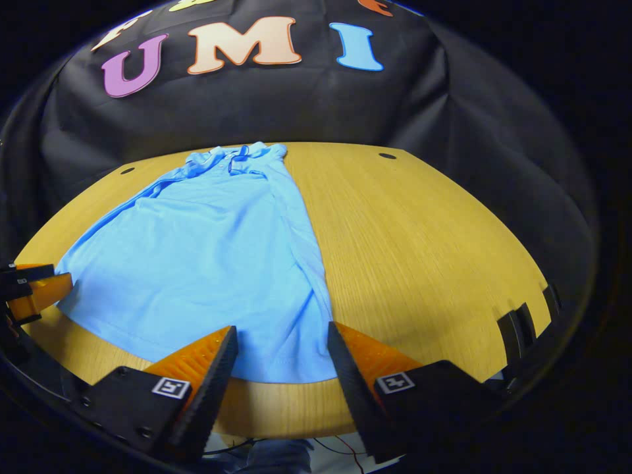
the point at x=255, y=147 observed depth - 50.7 cm
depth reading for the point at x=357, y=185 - 36.6 cm
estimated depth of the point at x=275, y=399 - 9.9 cm
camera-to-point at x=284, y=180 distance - 34.0 cm
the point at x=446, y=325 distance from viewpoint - 15.4 cm
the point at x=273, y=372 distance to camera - 11.6 cm
